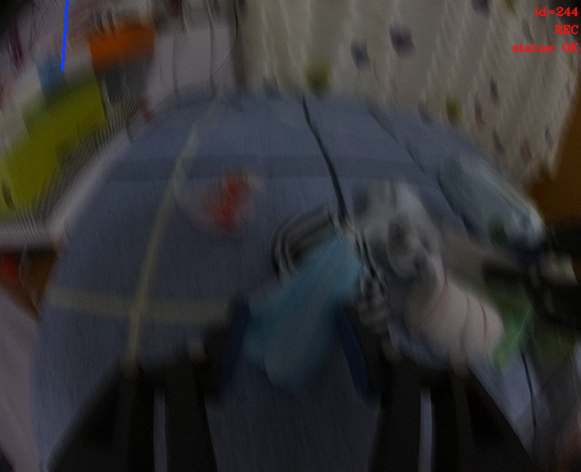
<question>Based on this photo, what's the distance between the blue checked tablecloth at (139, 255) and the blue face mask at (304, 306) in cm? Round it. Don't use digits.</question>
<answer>Thirteen centimetres.</answer>
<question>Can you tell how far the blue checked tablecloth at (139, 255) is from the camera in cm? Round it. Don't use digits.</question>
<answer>Fifteen centimetres.</answer>
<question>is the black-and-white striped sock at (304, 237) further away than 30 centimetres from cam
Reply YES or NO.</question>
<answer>NO.</answer>
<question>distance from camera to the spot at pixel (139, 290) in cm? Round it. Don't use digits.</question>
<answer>Fourteen centimetres.</answer>
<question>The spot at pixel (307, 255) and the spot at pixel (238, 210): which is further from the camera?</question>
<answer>The spot at pixel (238, 210).</answer>
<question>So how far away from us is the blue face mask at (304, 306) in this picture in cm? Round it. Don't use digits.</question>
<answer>Eleven centimetres.</answer>
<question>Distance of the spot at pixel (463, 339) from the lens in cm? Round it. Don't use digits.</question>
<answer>Ten centimetres.</answer>
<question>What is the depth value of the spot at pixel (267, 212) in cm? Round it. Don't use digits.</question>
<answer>Twenty centimetres.</answer>
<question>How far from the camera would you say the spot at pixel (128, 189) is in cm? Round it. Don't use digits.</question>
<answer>Twenty centimetres.</answer>
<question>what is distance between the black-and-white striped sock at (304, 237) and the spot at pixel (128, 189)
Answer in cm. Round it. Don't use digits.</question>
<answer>Nineteen centimetres.</answer>
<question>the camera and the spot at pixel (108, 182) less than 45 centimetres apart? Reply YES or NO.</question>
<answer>YES.</answer>
